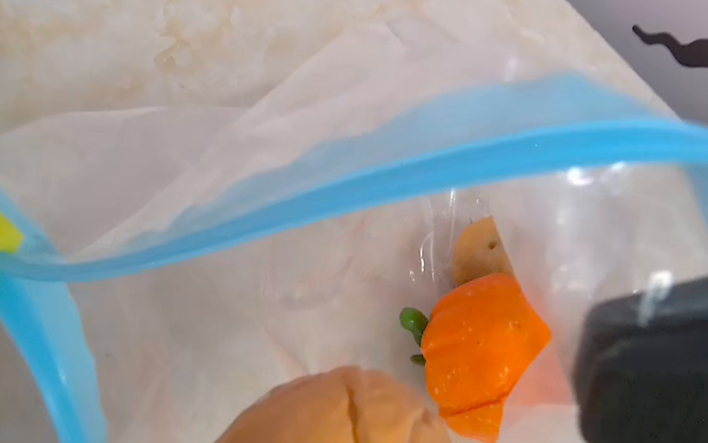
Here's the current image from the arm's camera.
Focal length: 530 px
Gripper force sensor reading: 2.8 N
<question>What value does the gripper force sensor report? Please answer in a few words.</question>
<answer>2.8 N</answer>
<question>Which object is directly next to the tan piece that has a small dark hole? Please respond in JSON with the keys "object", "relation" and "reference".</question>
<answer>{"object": "bright orange object with a green stem-like part", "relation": "next to", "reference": "tan piece with a small dark hole"}</answer>
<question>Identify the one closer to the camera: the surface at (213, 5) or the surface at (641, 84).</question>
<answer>the surface at (213, 5)</answer>
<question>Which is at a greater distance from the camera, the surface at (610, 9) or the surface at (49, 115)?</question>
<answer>the surface at (610, 9)</answer>
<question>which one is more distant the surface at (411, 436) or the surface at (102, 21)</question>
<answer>the surface at (102, 21)</answer>
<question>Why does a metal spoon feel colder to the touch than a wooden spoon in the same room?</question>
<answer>Metal conducts heat away from the hand faster than wood does.</answer>
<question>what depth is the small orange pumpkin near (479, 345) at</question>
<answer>approx. 23.1 cm</answer>
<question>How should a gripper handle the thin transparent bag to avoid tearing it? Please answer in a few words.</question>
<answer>Grip it gently, without sharp pulling.</answer>
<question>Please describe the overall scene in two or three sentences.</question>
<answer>A clear plastic bag with a bright blue seal strip lies open on a pale, mottled surface. An orange object with a green stem-like part is seen with a tan piece and a larger rounded, light orange-brown object. A dark, blurry shape appears at the right edge of the view.</answer>
